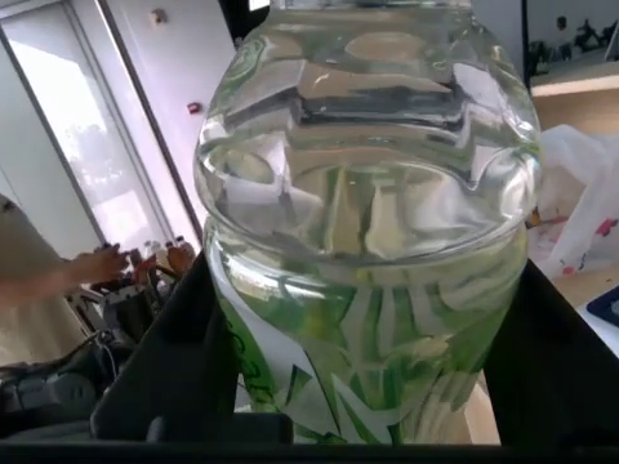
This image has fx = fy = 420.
Check if the surface at 582,271 is closer to camera than the surface at 562,191. Write 1 for yes and 0 for no.
1

What's the depth to the surface at 580,222 (inches)? Roughly is fine. Just the number.
18

What distance separates the surface at 562,191 from the surface at 586,115 (inches)? Roughly is fine. Just the number.
14

Checking: how far is the surface at 586,115 from my camera right now (inches)? Roughly is fine. Just the number.
32

Work out how far the surface at 559,165 is from the camera's viewpoint. In inches, please. Roughly is fine. Just the number.
23

Tell me the distance from the viewpoint to the surface at 569,116. In inches, please. Roughly is fine. Just the number.
34

